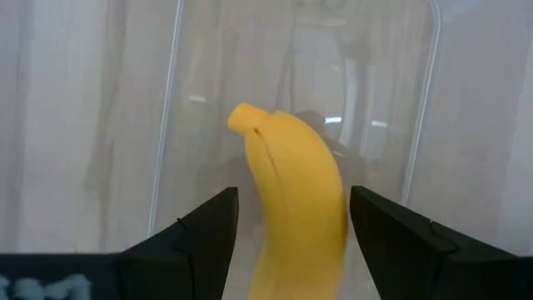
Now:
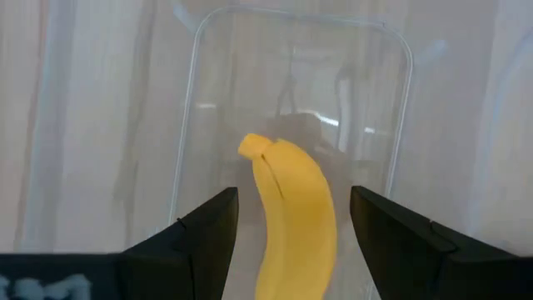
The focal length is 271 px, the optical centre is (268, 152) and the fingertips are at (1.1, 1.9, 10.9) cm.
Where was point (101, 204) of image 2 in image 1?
[71, 196]
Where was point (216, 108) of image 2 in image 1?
[204, 102]
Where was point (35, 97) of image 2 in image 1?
out of view
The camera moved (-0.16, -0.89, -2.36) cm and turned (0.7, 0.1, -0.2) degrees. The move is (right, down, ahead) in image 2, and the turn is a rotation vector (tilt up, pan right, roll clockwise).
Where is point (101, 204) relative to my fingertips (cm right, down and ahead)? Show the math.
Match in image 1: (71, 196)
Lens distortion: small
Corrected for the turn = (71, 196) rotated by (-0.7, -0.1, 0.2) degrees = (70, 199)
Parallax in x = 70 - 101 = -31 px
Pixels from centre = 70 - 268 = -198 px
Depth = (focal length * move right - pixels from centre * move ahead) / parallax = (271 * (-0.16) - (-198) * (-2.36)) / (-31) = (-43.36 - 467.28) / (-31) = -510.64 / (-31) = 16.5 cm
Right of the camera = (x - centre x) * depth / focal length = (101 - 268) * 16.5 / 271 = -10.2 cm
Down from the camera = (y - centre y) * depth / focal length = (204 - 152) * 16.5 / 271 = 3.2 cm
Offset = (right, down, depth) - fingertips = (-10.2, 3.2, 16.5) - (1.1, 1.9, 10.9) = (-11.3, 1.3, 5.6) cm
Is that point where the fingertips would close? no
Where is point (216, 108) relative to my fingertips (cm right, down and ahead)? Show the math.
Match in image 1: (204, 102)
Lens distortion: small
Corrected for the turn = (204, 102) rotated by (-0.7, -0.1, 0.2) degrees = (204, 105)
Parallax in x = 204 - 216 = -12 px
Pixels from centre = 204 - 268 = -64 px
Depth = (focal length * move right - pixels from centre * move ahead) / parallax = (271 * (-0.16) - (-64) * (-2.36)) / (-12) = (-43.36 - 151.04) / (-12) = -194.4 / (-12) = 16.2 cm
Right of the camera = (x - centre x) * depth / focal length = (216 - 268) * 16.2 / 271 = -3.1 cm
Down from the camera = (y - centre y) * depth / focal length = (108 - 152) * 16.2 / 271 = -2.6 cm
Offset = (right, down, depth) - fingertips = (-3.1, -2.6, 16.2) - (1.1, 1.9, 10.9) = (-4.2, -4.5, 5.3) cm
Is that point where the fingertips would close? no
